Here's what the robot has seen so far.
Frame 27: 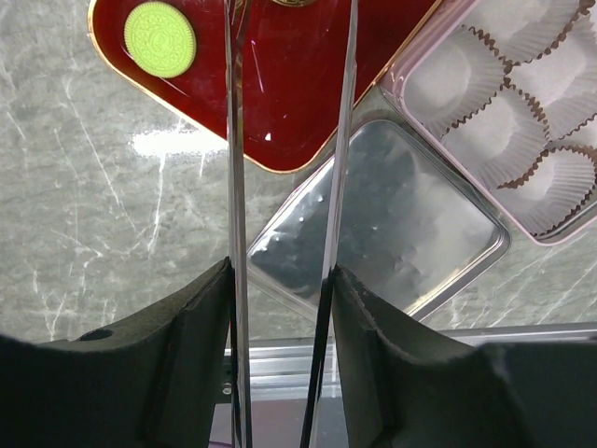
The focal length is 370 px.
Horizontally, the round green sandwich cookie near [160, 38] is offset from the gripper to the left.
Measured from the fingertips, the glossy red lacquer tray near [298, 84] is 0.159 meters away.
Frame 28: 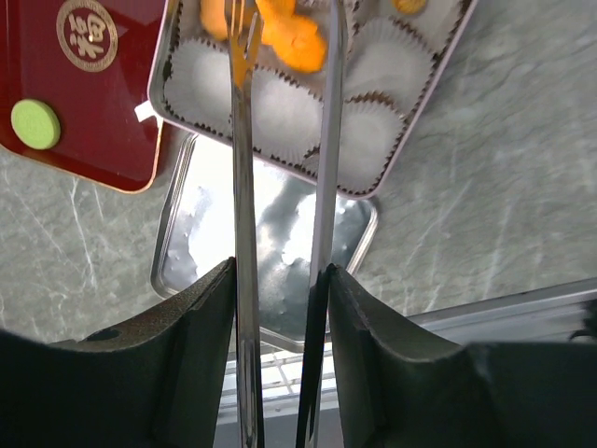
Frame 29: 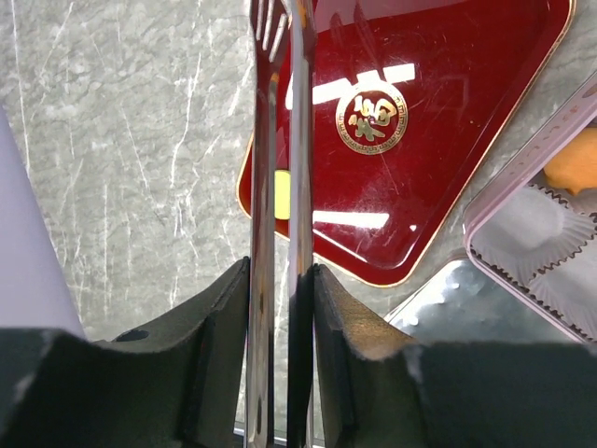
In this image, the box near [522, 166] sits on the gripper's right.
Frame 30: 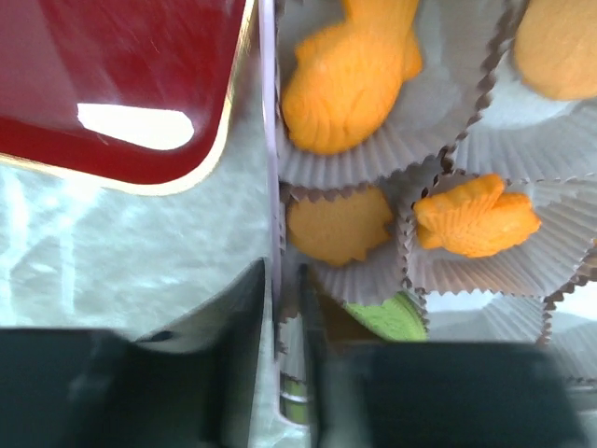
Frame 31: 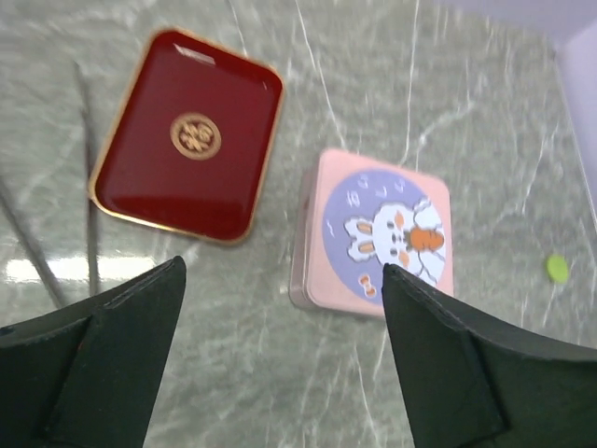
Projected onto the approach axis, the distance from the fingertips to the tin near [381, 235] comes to 0.177 meters.
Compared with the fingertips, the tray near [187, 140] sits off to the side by 0.126 meters to the left.
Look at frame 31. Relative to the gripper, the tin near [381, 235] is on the right.
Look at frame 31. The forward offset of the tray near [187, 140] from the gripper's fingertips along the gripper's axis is 0.264 meters.
